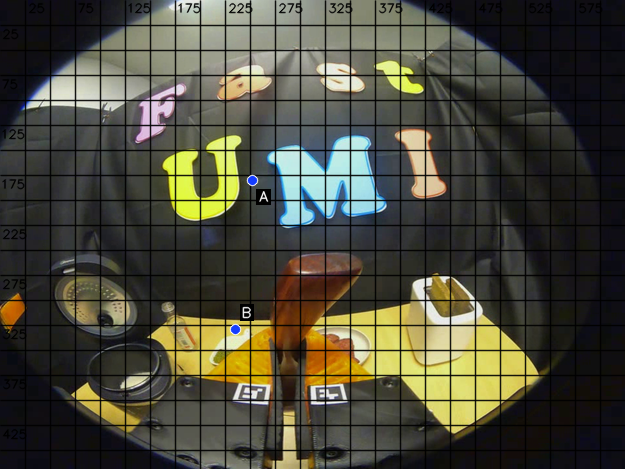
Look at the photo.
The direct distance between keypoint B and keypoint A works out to 598 mm.
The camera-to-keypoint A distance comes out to 692 mm.
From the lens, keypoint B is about 623 mm away.
